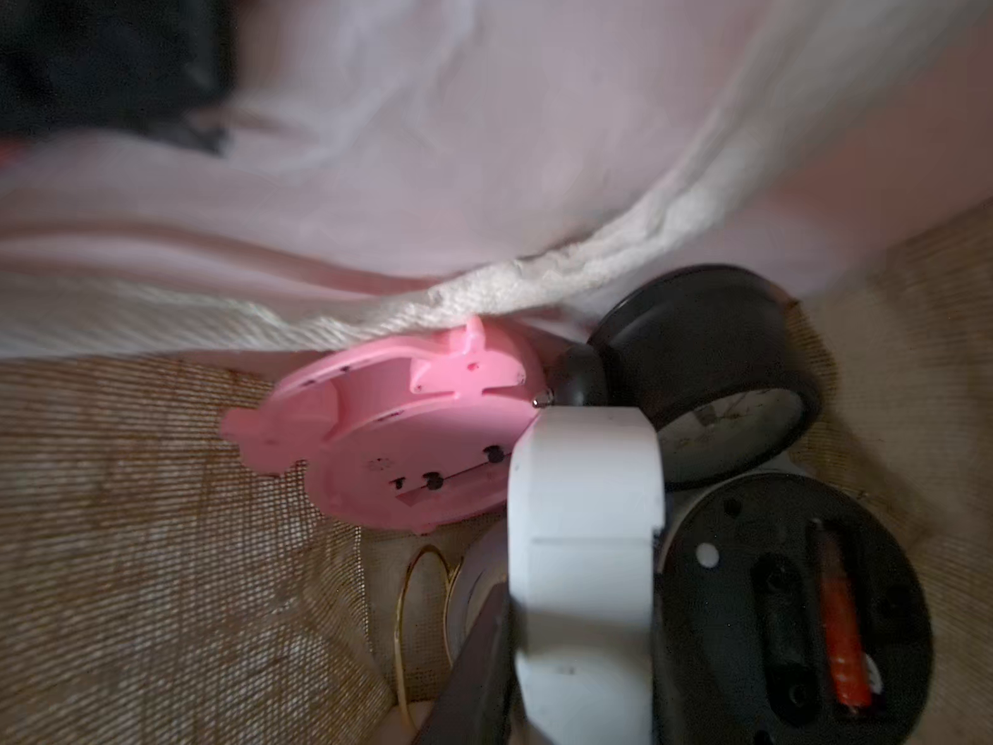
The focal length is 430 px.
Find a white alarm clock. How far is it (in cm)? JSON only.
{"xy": [583, 558], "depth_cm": 7.7}
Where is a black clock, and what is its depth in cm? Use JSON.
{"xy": [712, 381], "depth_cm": 13.8}
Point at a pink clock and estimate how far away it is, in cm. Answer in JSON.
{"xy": [402, 439], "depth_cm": 14.9}
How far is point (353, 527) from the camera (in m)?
0.207
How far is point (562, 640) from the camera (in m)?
0.076
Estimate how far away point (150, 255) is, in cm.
6.7
